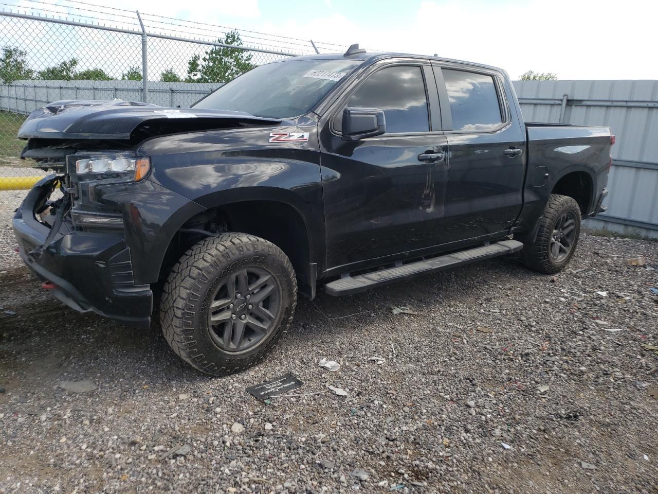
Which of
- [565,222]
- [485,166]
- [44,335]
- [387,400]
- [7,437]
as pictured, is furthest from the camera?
[565,222]

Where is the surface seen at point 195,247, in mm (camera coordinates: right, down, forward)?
(-750, 4, 3023)

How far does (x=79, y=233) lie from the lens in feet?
9.21

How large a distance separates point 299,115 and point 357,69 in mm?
584

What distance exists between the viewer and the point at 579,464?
103 inches

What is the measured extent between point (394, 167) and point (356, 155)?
34cm

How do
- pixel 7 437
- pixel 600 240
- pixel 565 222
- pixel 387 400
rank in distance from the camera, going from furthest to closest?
pixel 600 240, pixel 565 222, pixel 387 400, pixel 7 437

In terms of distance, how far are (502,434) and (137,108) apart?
2615mm

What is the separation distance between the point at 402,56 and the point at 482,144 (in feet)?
3.23

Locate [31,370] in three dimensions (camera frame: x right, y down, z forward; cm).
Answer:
(-177, 73, 321)

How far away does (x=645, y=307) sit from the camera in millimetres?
4820

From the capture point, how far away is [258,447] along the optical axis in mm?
2592

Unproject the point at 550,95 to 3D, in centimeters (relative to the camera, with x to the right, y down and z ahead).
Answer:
(434, -297, 1059)

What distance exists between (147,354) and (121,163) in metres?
1.33

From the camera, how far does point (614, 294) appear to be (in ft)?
17.0

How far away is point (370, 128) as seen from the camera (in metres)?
3.35

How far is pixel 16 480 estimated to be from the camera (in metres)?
2.32

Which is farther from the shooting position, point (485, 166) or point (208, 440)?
point (485, 166)

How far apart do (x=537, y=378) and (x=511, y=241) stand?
6.12 feet

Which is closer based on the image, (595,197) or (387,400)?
(387,400)

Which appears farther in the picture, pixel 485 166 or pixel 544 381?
pixel 485 166

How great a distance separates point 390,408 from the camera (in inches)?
117

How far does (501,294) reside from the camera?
498 cm
